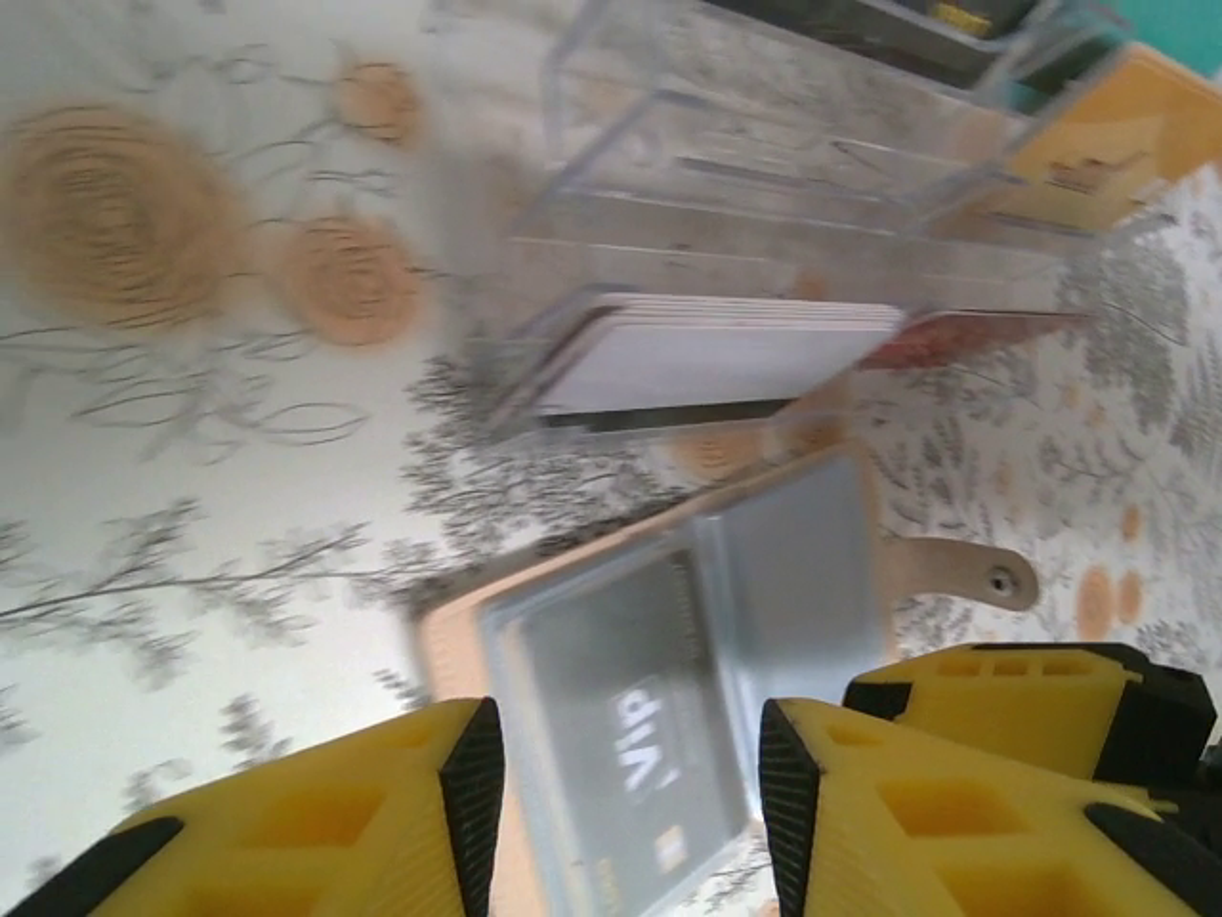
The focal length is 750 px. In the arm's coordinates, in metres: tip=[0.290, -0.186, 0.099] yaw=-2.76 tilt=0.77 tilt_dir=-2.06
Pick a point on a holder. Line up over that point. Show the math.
Holder: at (459, 640)
Spot straight below the gripper: (399, 623)
Error right in the image ~ 0.013 m
Error up in the image ~ -0.005 m
Image right, in the arm's axes = (cos(yaw), sin(yaw)) = (cos(-2.76), sin(-2.76)) = (-0.928, -0.372)
Image up, in the arm's axes = (-sin(yaw), cos(yaw)) = (0.372, -0.928)
Move = error right * image right + error up * image up = 0.013 * (-0.928, -0.372) + (-0.005) * (0.372, -0.928) = (-0.014, 0.000) m
New position = tip + move = (0.290, -0.186) + (-0.014, 0.000) = (0.276, -0.186) m
Distance to move = sqrt((-0.014)**2 + 0.000**2) = 0.014 m
Already lined up (within 0.02 m)? 0.014 < 0.02, so yes
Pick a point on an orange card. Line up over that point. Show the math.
Orange card: at (1108, 163)
Spot straight below the gripper: (399, 623)
Error right in the image ~ 0.159 m
Error up in the image ~ 0.110 m
Image right, in the arm's axes = (cos(yaw), sin(yaw)) = (cos(-2.76), sin(-2.76)) = (-0.928, -0.372)
Image up, in the arm's axes = (-sin(yaw), cos(yaw)) = (0.372, -0.928)
Move = error right * image right + error up * image up = 0.159 * (-0.928, -0.372) + 0.110 * (0.372, -0.928) = (-0.107, -0.161) m
New position = tip + move = (0.290, -0.186) + (-0.107, -0.161) = (0.183, -0.347) m
Distance to move = sqrt((-0.107)**2 + (-0.161)**2) = 0.193 m
Already lined up (within 0.02 m)? 0.193 >= 0.02, so no
